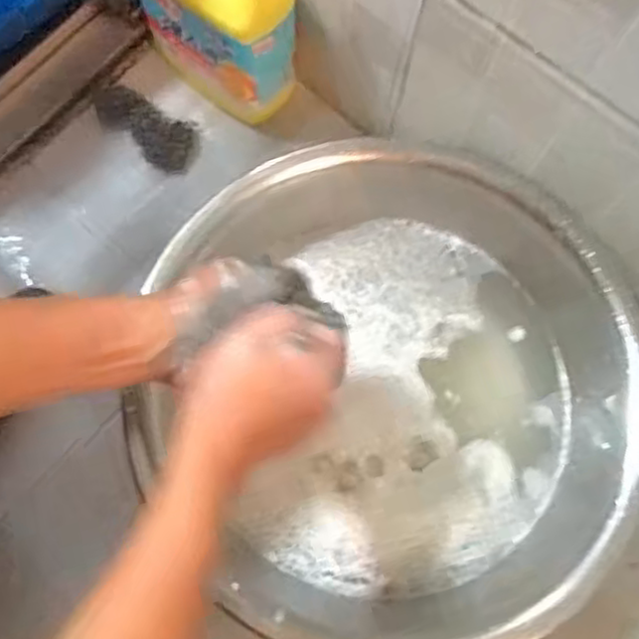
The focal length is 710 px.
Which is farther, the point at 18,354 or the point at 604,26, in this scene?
the point at 604,26

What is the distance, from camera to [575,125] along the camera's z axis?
58.1 cm

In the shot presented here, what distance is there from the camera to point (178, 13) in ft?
2.346

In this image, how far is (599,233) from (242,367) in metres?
0.394

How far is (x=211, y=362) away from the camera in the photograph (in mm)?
445

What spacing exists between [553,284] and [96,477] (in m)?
0.542

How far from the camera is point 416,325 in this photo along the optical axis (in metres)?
0.746

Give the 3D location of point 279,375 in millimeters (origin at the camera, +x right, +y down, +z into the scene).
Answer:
(-25, 34, 441)

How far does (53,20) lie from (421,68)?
430 mm

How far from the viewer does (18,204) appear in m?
0.823

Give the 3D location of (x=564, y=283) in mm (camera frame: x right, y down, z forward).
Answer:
(266, -40, 793)

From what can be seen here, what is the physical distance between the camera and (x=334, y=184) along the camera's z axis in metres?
0.710

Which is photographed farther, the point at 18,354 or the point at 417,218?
the point at 417,218

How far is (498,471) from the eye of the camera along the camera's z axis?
71.3 cm

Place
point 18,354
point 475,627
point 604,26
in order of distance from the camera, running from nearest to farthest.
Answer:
point 18,354
point 604,26
point 475,627

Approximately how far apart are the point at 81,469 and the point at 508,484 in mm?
446

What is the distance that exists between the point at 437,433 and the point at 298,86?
43.3 cm

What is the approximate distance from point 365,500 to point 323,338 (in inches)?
11.08

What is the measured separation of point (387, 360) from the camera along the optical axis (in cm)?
73.4

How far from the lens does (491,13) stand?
54.3 cm

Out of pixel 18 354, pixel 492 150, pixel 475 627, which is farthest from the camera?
pixel 492 150

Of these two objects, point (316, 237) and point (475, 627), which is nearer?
point (475, 627)

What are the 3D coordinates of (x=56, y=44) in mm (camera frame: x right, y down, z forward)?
(-309, -323, 803)
